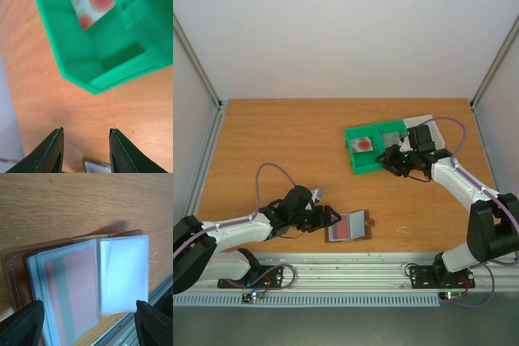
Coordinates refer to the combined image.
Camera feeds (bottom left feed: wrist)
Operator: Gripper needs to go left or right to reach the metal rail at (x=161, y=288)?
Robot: right
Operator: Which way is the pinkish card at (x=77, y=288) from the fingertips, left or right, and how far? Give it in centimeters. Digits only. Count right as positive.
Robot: -1.1
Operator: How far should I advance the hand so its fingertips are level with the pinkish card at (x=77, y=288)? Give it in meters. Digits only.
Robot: 0.032
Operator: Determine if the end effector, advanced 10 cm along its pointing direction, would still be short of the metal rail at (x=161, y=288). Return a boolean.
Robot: true
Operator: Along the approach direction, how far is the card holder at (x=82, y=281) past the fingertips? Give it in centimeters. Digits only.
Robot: 3.8
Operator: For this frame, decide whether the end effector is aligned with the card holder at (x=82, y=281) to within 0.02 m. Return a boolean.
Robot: true
